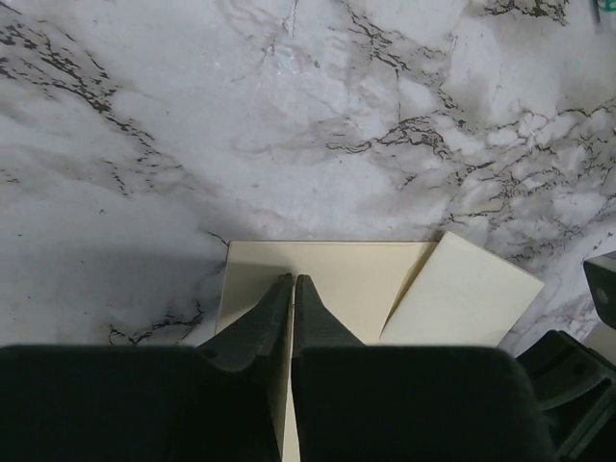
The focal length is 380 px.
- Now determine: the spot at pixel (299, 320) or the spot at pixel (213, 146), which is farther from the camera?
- The spot at pixel (213, 146)
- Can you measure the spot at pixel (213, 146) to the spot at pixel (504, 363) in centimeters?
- Roughly 10.5 cm
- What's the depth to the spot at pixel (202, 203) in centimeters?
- Roughly 12.4 cm
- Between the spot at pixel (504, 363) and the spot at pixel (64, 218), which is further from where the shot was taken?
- The spot at pixel (64, 218)
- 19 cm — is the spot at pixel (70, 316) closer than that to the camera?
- Yes
